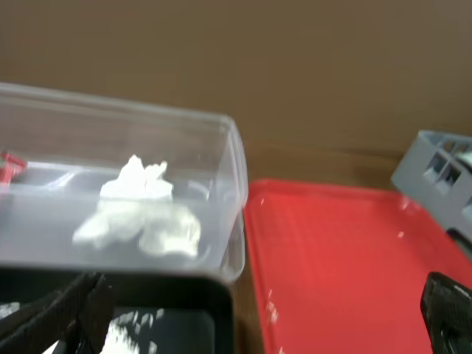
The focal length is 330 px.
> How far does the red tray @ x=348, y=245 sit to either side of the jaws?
It's 10.4 cm right.
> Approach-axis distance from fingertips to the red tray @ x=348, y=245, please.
26.4 cm more.
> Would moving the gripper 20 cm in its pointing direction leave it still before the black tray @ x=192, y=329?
no
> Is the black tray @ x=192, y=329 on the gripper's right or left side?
Left, as far as I can tell.
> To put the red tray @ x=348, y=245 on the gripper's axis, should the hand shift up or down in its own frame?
It's down in the gripper's frame.
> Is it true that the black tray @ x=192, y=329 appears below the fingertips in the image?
Yes.
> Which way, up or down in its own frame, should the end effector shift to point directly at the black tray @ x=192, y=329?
Go down.
